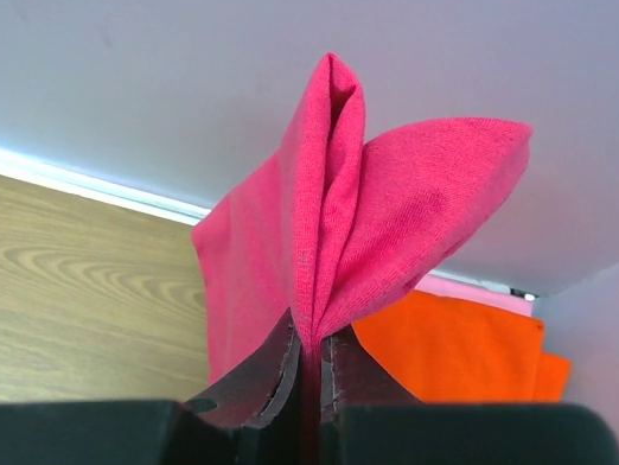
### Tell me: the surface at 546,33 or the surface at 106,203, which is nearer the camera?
Of the surface at 546,33 and the surface at 106,203, the camera is closer to the surface at 546,33.

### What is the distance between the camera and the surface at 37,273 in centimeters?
Along the camera's viewing axis, the surface at 37,273 is 37.8 cm out.

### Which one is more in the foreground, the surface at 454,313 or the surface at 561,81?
From the camera's viewpoint, the closer of the surface at 454,313 and the surface at 561,81 is the surface at 561,81.

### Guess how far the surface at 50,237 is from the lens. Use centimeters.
The distance between the lens and the surface at 50,237 is 39.0 cm.

